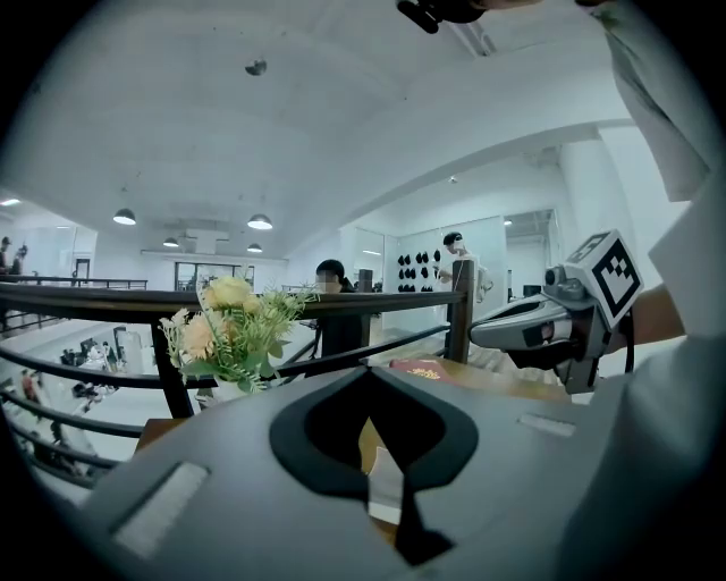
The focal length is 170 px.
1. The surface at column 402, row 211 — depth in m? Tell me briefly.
Depth: 3.9 m.
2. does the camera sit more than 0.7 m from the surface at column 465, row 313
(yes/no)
yes
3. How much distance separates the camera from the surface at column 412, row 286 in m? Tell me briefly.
Its depth is about 3.8 m.
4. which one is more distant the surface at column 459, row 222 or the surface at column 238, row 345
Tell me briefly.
The surface at column 459, row 222, it's more distant.
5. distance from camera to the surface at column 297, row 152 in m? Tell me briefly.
The depth is 2.4 m.
